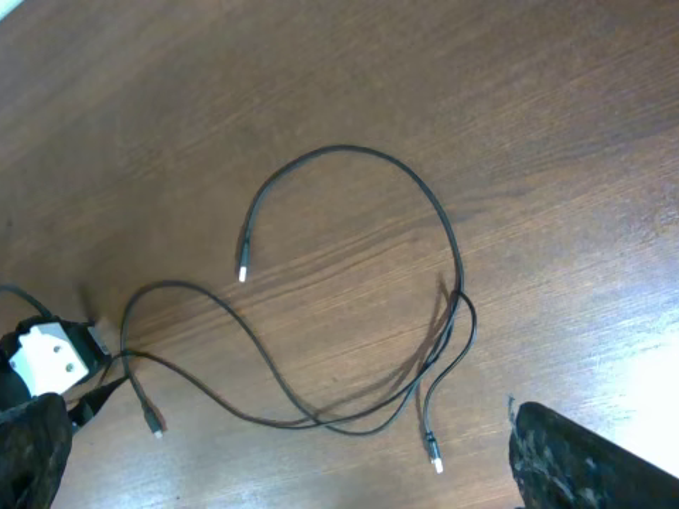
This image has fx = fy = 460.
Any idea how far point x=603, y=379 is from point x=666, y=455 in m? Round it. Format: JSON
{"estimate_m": 0.07}
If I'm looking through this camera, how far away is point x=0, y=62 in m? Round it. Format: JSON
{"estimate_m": 0.49}
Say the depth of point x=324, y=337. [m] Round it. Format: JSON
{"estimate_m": 0.44}
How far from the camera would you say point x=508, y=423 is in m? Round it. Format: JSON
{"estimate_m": 0.41}
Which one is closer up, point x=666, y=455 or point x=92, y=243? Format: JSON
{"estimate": "point x=666, y=455"}
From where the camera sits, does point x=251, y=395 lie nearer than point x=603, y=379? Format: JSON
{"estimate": false}
